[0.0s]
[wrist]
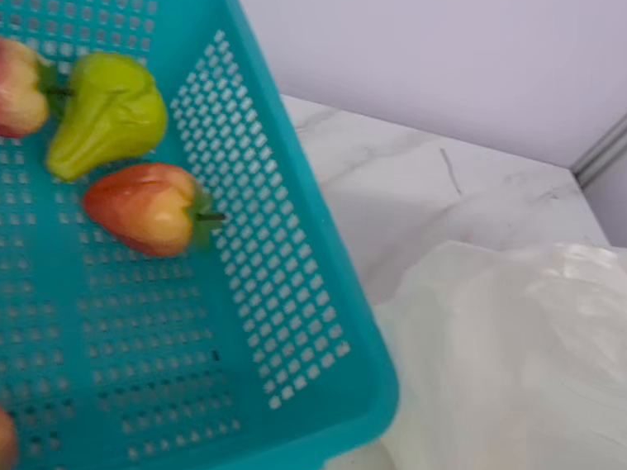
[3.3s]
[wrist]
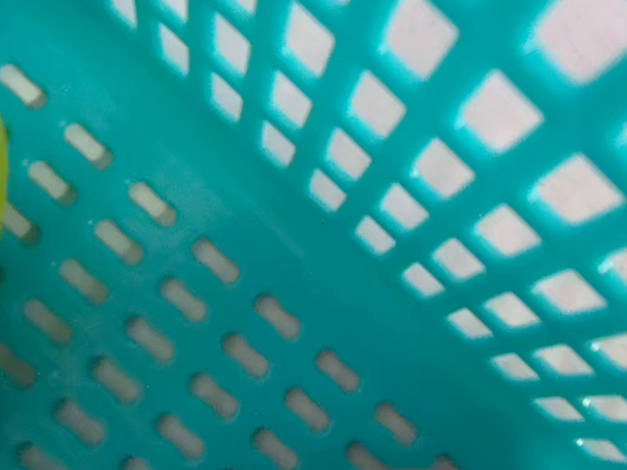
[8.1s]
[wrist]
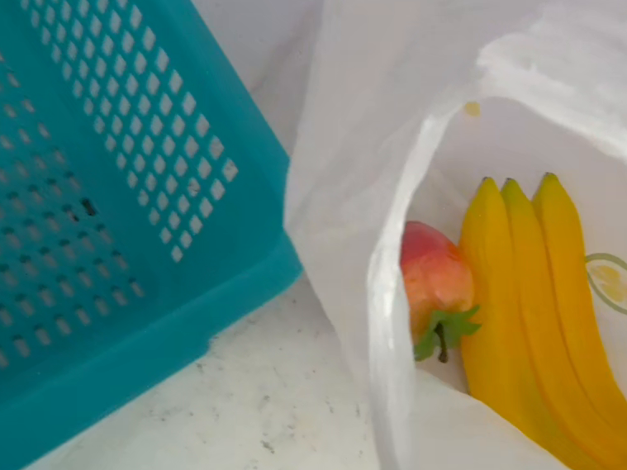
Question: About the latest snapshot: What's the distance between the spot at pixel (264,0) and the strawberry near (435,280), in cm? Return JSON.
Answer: {"value_cm": 22.8}

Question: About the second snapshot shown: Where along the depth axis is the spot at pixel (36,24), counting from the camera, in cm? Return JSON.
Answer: {"value_cm": 10.9}

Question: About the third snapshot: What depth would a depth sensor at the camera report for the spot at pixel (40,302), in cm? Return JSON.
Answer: {"value_cm": 27.4}

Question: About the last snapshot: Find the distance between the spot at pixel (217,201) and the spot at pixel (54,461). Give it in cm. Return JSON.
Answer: {"value_cm": 12.7}

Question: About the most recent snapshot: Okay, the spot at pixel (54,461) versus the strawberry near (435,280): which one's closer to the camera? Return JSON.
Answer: {"value": "spot at pixel (54,461)"}

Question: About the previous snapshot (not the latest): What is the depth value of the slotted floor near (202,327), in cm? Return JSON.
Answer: {"value_cm": 10.6}

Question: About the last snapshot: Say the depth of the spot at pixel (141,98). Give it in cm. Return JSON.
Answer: {"value_cm": 26.5}

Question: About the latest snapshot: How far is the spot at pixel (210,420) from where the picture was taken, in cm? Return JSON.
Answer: {"value_cm": 27.8}

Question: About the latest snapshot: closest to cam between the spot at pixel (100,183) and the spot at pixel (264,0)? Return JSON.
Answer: {"value": "spot at pixel (100,183)"}

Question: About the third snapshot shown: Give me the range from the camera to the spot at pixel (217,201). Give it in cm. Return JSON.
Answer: {"value_cm": 24.5}

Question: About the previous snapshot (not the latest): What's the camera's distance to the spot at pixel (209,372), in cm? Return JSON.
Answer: {"value_cm": 10.6}

